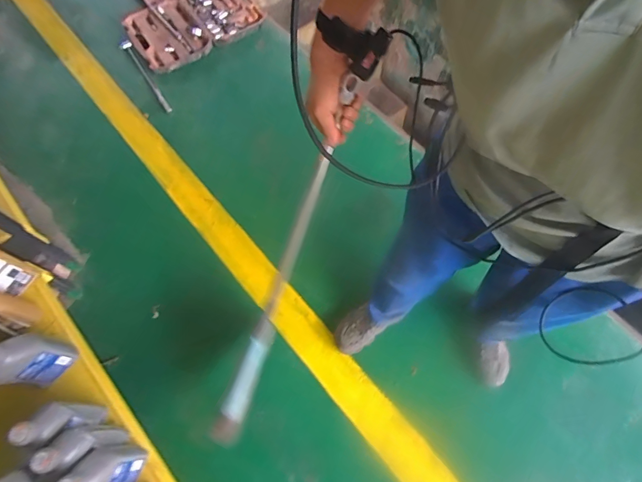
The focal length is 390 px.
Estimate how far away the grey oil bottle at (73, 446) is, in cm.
78.8
